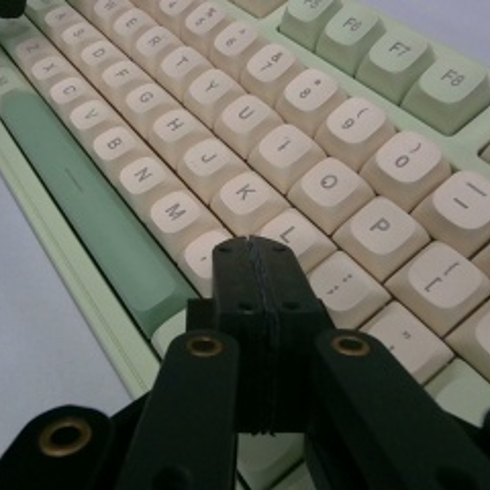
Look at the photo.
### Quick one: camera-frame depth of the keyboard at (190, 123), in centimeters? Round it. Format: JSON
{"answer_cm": 15}

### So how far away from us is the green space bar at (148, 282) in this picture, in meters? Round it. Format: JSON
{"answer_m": 0.12}

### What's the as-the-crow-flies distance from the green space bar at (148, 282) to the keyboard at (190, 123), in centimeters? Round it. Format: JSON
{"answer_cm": 6}

